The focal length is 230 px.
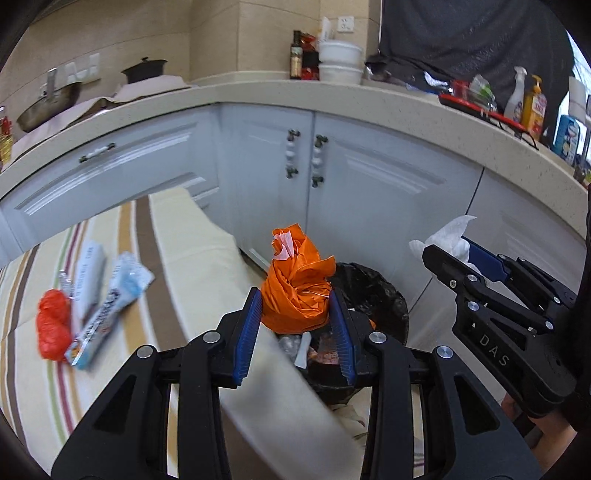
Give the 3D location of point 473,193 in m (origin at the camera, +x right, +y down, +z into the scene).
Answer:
(0.278, -0.071, 0.274)

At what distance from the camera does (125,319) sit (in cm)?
16.5

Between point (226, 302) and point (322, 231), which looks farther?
point (322, 231)

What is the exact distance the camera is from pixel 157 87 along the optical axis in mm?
523

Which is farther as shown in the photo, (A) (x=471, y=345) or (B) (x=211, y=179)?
(B) (x=211, y=179)

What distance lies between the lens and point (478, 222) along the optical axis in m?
0.28

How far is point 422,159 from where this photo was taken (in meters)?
0.31

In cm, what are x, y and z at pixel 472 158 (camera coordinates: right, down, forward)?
(24.4, -11.1, 23.2)

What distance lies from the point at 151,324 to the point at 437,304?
0.50 m

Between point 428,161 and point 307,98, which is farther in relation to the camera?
point 307,98

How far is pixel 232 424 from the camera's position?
11.3 centimetres

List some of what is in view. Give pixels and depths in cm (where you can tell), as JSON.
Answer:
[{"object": "beige counter", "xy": [295, 92], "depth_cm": 39.5}, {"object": "blue-white wrapper", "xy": [110, 310], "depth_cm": 14.7}, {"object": "towel", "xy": [450, 236], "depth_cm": 15.3}, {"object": "red bag", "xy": [53, 329]}, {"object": "white packet", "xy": [88, 273]}, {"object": "crumpled orange plastic bag", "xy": [295, 292], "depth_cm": 11.5}]

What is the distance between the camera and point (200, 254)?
24.4 cm

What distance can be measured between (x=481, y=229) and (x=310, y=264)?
0.34 meters

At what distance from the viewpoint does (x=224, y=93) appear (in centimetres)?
56.0

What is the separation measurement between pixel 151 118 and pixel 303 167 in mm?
467

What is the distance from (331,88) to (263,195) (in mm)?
405

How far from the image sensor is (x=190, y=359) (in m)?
0.06
